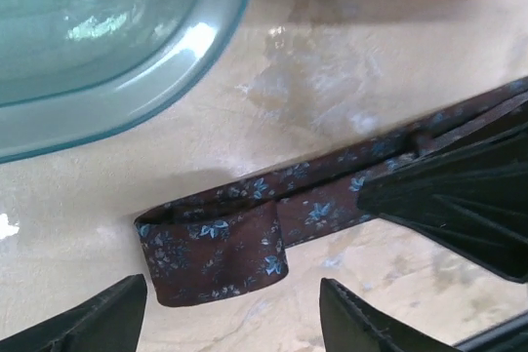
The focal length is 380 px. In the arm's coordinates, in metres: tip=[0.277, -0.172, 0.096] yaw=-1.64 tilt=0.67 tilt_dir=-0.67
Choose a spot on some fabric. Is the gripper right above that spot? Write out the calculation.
Fabric: pixel (214, 244)
Spot straight below the gripper: (197, 244)
Offset right in the picture ≈ 0.008 m
Offset up in the picture ≈ 0.000 m
Picture right, in the arm's axes = (cos(yaw), sin(yaw)) = (cos(-1.64), sin(-1.64)) = (-0.069, -0.998)
Picture up, in the arm's axes = (-sin(yaw), cos(yaw)) = (0.998, -0.069)
Move = offset right × picture right + offset up × picture up = 0.008 × (-0.069, -0.998) + 0.000 × (0.998, -0.069) = (-0.001, -0.008) m
Goal = tip + move = (0.277, -0.172) + (-0.001, -0.008) = (0.276, -0.180) m
Distance to move = √((-0.001)² + (-0.008)²) = 0.008 m
Lined up (within 0.02 m)? 0.008 < 0.02, so yes
